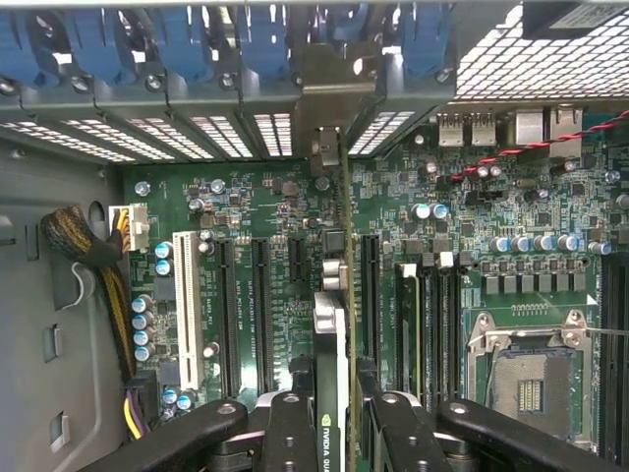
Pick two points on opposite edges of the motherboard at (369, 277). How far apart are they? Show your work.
Actual span ≈ 27.6 cm
Endpoints: (130, 262), (600, 293)
Span in pixels = sqrt((600 - 130)^2 + (293 - 262)^2) = 471 px
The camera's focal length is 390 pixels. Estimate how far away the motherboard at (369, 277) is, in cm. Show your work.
Depth = focal length * actual span / span in pixels = 390 * 27.6 / 471 = 22.9 cm
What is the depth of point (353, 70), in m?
0.10
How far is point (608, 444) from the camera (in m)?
0.23
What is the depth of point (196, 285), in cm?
21.1
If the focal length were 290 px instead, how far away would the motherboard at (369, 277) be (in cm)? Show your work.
Depth = focal length * actual span / span in pixels = 290 * 27.6 / 471 = 17.0 cm
